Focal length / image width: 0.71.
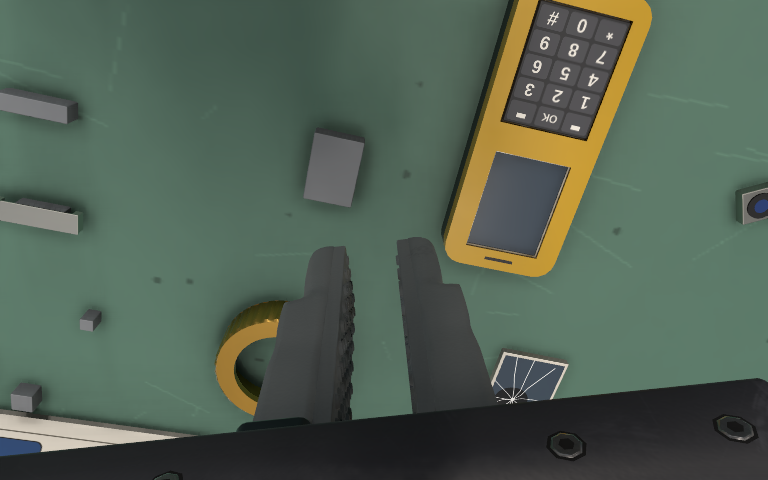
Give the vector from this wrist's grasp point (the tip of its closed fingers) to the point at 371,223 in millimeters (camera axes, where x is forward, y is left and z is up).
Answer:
(74, 3, 17)

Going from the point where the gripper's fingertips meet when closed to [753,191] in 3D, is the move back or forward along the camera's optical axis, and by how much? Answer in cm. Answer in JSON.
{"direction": "forward", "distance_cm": 6.7}

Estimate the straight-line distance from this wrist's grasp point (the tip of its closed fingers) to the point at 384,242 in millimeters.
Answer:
79

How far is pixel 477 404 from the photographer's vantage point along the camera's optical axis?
0.09 m

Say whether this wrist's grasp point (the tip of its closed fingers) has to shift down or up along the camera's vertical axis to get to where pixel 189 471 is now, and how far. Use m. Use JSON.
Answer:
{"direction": "down", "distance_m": 0.020}

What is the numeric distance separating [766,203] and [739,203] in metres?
0.01

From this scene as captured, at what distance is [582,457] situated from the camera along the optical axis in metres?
0.07

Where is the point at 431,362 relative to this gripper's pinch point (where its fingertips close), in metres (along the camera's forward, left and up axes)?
(-0.059, -0.012, -0.014)

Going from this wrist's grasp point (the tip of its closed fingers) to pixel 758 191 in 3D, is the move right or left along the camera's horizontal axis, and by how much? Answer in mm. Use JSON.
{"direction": "right", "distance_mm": 160}

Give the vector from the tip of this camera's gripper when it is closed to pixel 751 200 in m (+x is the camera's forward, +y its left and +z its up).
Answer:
(0.068, -0.158, 0.026)

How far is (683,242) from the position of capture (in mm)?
245

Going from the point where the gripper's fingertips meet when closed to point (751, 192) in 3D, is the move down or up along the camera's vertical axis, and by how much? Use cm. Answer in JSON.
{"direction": "up", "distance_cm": 2.9}

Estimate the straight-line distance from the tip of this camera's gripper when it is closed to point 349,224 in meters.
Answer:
0.08

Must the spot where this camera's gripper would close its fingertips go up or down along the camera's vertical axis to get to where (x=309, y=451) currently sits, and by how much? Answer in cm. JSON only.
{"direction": "down", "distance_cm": 1.8}

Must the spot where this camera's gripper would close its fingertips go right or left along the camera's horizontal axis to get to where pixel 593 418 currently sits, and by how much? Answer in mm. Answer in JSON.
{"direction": "right", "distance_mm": 30}

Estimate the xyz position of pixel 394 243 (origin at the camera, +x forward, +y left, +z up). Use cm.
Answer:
(24.2, -0.5, -0.2)

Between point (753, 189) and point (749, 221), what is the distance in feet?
0.05

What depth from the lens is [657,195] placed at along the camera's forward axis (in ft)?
0.77

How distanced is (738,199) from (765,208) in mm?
11

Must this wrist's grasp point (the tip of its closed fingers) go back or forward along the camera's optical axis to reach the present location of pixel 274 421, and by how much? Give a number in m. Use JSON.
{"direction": "back", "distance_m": 0.073}
